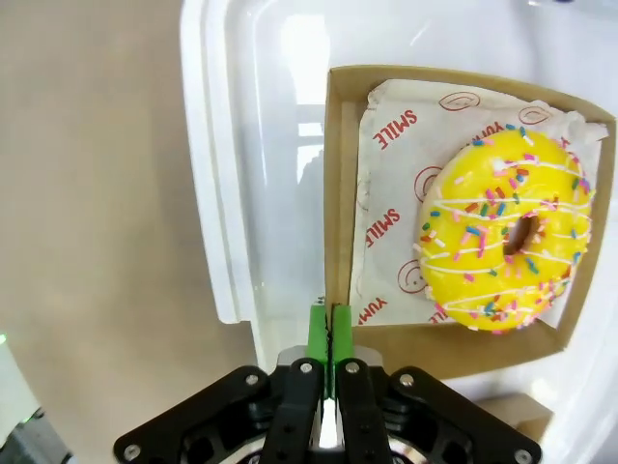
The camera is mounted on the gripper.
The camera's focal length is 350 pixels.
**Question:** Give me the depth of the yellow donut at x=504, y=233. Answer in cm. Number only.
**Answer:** 13.1

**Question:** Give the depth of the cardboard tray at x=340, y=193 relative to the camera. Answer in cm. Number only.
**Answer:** 15.5

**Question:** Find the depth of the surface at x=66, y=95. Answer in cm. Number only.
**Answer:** 15.7

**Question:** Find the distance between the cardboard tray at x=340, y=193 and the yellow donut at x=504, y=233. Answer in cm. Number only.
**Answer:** 7.4

